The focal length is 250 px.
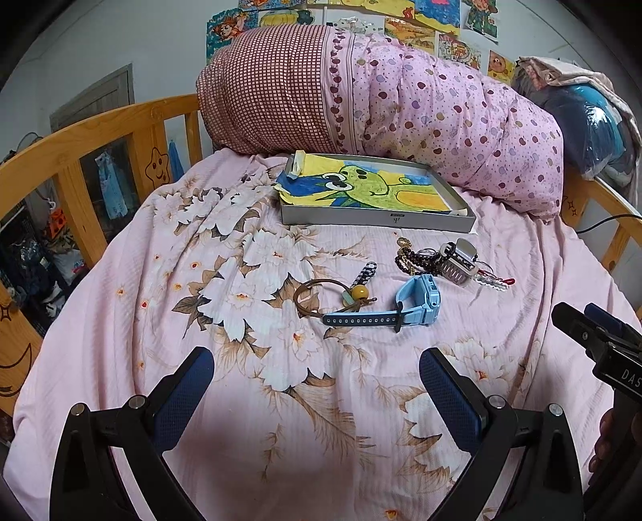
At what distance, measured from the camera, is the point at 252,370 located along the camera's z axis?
198mm

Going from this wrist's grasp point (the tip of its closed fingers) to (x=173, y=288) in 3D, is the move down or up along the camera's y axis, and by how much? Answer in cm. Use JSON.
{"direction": "up", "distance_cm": 2.4}

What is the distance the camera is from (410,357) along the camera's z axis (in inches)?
8.20

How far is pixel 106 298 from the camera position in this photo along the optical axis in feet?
0.647

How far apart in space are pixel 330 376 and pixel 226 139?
66.6 cm

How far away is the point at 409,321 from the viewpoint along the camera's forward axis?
229 mm

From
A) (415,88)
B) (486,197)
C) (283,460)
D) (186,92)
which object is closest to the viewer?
(283,460)

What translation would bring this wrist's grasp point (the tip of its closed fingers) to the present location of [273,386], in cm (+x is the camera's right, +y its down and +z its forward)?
(-3.6, 5.5, 5.9)

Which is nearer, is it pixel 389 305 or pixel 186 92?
pixel 389 305

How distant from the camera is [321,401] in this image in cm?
18.0

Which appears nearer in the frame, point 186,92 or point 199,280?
point 199,280

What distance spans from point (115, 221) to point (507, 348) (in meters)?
1.893

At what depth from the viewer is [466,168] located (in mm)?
472

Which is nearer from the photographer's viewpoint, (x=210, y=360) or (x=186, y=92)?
(x=210, y=360)

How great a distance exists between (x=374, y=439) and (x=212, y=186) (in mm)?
503

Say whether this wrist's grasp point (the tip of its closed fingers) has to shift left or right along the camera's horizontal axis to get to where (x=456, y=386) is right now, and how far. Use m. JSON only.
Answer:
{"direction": "right", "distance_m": 0.051}

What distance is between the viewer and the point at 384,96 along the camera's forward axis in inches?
16.48

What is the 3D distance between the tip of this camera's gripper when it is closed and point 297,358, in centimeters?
8.6

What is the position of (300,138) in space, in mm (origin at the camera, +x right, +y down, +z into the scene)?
(-41, -347, 540)

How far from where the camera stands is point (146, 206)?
314 millimetres

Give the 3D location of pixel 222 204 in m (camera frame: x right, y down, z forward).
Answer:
(-0.167, -0.133, 0.401)

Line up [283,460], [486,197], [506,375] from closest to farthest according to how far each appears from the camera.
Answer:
[283,460], [506,375], [486,197]

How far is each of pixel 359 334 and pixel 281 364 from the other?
3.13 inches

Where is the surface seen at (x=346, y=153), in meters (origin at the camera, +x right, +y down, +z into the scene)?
(0.077, -0.326, 0.580)

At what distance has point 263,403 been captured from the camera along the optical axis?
0.177 meters

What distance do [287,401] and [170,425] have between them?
12.9cm

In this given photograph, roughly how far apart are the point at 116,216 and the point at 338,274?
1.659 meters
